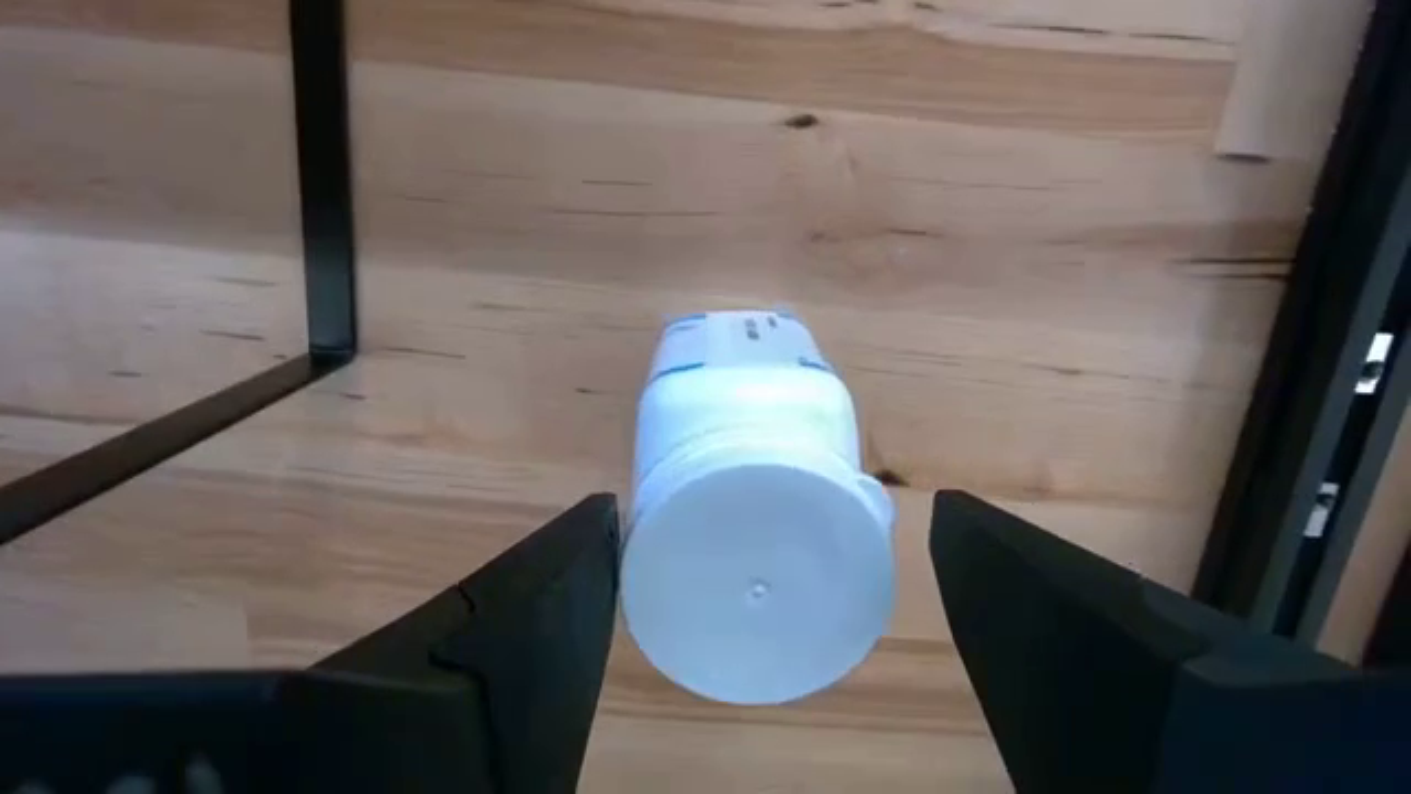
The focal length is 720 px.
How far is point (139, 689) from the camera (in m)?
0.035
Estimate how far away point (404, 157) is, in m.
0.164
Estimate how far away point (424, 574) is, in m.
0.192
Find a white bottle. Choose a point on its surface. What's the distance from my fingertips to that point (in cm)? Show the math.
Where the fingertips would meet: at (789, 519), depth ~ 10.9 cm
White bottle: at (757, 559), depth ~ 9.6 cm
Ahead = object depth - fingertip depth = 9.6 - 10.9 = -1.3 cm
Right of the fingertips ~ -0.6 cm
Down from the fingertips ~ 0.3 cm
Straight-line distance = sqrt(ahead**2 + right**2 + down**2) = sqrt((-1.3)**2 + (-0.6)**2 + 0.3**2) = 1.5 cm
